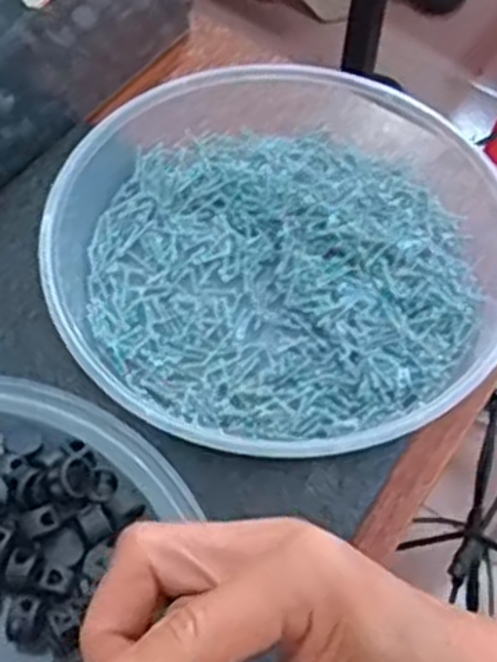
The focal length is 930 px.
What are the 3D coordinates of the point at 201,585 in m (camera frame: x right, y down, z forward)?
(-0.013, 0.070, 0.266)

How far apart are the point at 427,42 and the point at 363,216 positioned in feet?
3.248

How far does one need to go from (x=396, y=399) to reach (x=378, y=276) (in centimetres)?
6.7

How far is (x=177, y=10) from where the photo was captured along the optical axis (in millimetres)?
549

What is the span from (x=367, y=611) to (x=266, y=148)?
300 millimetres

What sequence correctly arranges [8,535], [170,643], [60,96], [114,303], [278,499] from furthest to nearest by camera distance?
[60,96], [114,303], [278,499], [8,535], [170,643]

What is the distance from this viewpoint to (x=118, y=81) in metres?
0.538

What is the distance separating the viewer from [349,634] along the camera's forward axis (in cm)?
25.0

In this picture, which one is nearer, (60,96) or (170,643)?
(170,643)

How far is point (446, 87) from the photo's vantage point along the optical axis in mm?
1374

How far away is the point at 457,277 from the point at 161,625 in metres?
0.272

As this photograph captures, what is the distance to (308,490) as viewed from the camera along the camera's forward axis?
0.412m

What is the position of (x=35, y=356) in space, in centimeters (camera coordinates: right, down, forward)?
(-10.1, 1.1, 44.6)

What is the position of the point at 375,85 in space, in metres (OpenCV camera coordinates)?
(0.070, -0.135, 0.497)

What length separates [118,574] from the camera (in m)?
0.263

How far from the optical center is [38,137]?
19.86 inches

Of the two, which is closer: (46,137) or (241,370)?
(241,370)

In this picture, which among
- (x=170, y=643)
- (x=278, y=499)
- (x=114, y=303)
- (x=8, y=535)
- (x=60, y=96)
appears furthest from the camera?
(x=60, y=96)

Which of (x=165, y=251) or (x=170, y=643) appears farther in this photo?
(x=165, y=251)

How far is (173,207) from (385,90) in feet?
0.434

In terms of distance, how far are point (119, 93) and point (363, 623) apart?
1.264 ft

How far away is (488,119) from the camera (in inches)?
54.30

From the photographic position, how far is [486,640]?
0.886 feet
